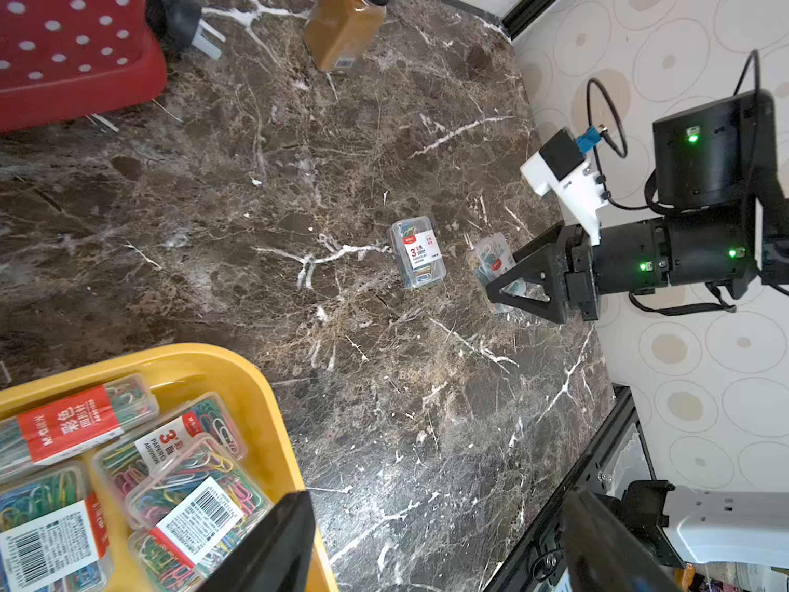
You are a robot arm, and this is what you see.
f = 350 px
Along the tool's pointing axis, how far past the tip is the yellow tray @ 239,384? 12.8 cm.
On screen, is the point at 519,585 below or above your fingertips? Below.
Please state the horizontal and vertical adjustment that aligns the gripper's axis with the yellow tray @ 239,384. 13.4 cm left, 6.0 cm down.
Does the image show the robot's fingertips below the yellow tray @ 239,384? Yes.
